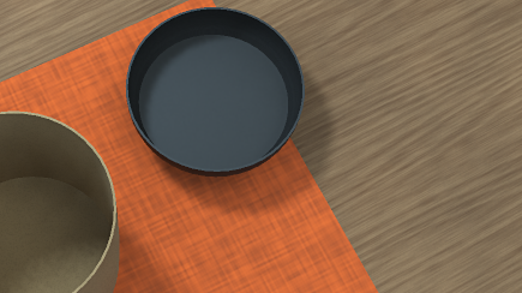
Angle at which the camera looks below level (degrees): 69
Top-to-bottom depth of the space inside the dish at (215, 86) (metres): 0.021
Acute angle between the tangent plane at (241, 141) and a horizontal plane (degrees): 0
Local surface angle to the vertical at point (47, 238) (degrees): 90
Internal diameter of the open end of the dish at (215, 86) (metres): 0.092
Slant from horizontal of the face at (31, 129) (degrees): 90
